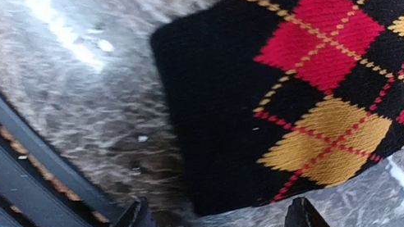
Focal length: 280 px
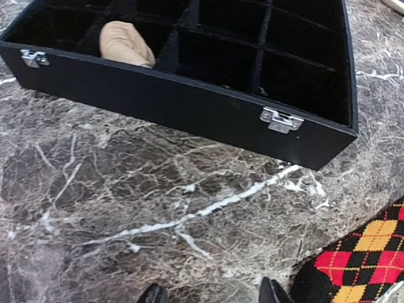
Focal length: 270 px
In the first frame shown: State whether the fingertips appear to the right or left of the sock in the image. left
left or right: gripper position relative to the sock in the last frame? left
